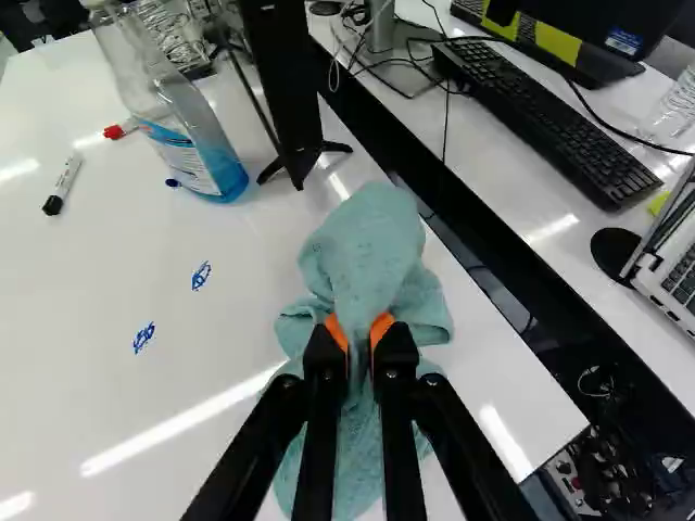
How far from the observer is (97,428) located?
0.236m

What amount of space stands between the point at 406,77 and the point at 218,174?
394mm

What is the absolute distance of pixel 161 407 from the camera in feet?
0.810

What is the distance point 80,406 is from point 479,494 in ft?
1.162

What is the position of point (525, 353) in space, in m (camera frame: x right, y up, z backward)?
(0.177, -0.087, -0.272)

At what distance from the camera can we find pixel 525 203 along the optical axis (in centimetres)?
35.8

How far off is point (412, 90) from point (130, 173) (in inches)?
19.10

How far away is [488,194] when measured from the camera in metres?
0.365

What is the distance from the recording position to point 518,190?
369 millimetres

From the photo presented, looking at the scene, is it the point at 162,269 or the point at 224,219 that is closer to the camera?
the point at 162,269

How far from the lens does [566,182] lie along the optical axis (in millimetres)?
376

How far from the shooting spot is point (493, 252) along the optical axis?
368mm

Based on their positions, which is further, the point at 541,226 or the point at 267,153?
the point at 267,153

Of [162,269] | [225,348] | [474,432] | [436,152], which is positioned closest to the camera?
[474,432]

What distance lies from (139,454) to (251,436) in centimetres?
22.7

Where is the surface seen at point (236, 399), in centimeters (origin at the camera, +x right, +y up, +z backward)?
(-11.8, -12.5, -25.2)

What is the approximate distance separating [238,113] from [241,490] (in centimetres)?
54.7

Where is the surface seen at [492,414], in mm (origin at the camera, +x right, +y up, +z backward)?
(129, -136, -246)

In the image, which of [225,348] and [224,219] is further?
[224,219]

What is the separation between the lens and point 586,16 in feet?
0.947

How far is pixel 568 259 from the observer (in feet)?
1.047

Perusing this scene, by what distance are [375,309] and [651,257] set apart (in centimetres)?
37.4

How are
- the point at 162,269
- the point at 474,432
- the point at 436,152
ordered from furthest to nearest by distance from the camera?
1. the point at 436,152
2. the point at 162,269
3. the point at 474,432
